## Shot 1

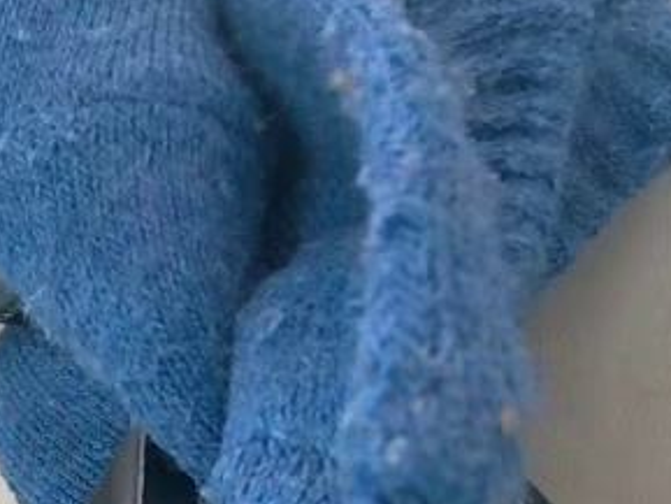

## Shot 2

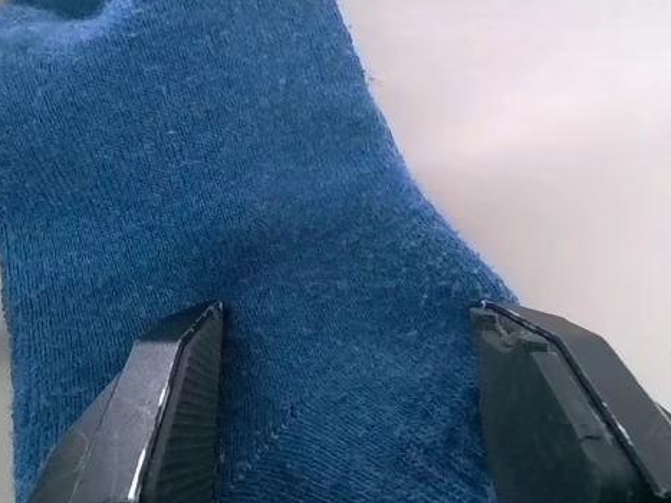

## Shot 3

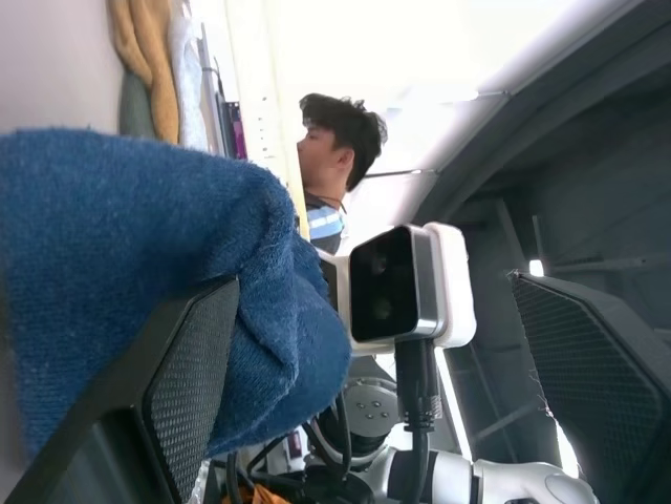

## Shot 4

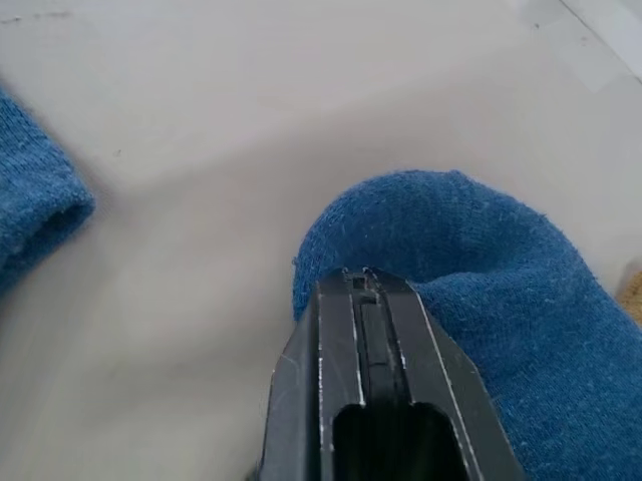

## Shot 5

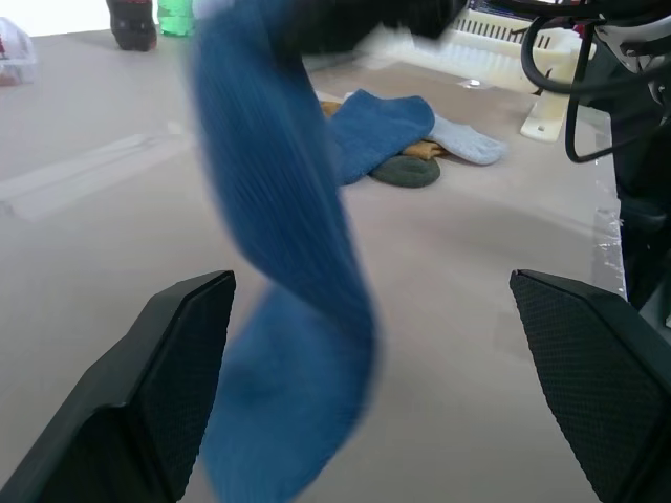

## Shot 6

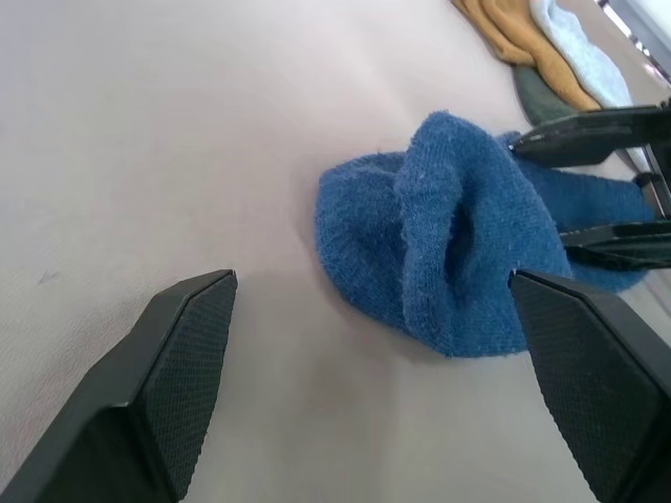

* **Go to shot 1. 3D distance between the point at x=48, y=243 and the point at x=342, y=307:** 1.0in
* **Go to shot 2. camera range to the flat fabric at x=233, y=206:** 4.1in
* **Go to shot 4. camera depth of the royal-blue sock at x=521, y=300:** 3.6in
